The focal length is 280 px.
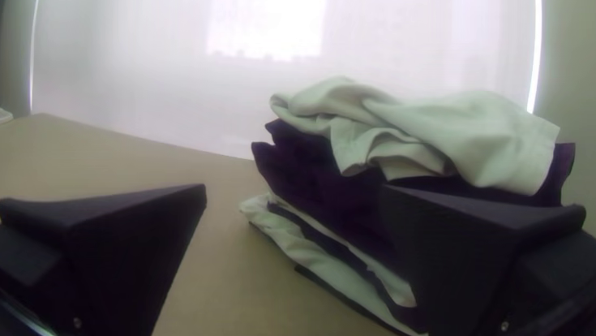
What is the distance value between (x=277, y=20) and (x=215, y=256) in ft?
1.750

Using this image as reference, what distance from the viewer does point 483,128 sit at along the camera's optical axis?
6.80 inches

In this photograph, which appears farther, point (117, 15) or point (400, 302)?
point (117, 15)

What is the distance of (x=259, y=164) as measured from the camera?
32.1 centimetres

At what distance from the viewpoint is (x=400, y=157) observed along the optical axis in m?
0.197

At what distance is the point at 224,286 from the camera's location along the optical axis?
0.251m

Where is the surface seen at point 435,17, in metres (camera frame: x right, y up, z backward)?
(0.340, 0.350, -0.543)

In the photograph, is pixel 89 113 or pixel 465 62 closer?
pixel 465 62

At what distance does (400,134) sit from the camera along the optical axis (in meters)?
0.205

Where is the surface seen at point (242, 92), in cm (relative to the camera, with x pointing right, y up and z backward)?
(-13.7, 18.0, -65.2)

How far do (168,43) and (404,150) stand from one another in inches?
26.97

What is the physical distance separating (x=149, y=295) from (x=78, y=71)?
101.7 cm

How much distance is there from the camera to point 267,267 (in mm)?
288

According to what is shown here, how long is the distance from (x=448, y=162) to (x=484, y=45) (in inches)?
23.43

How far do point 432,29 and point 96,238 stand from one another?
71.3 cm

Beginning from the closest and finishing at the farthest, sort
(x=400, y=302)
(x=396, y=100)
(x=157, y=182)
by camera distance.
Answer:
(x=400, y=302)
(x=396, y=100)
(x=157, y=182)

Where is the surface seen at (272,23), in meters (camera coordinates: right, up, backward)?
(-0.061, 0.335, -0.589)

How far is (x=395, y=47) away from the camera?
0.580 metres

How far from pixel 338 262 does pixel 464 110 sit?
0.594 feet

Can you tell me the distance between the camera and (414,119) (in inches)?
7.79

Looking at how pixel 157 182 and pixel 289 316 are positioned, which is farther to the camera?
pixel 157 182

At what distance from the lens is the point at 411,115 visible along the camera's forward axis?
0.201 metres

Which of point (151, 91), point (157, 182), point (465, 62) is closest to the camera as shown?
point (157, 182)
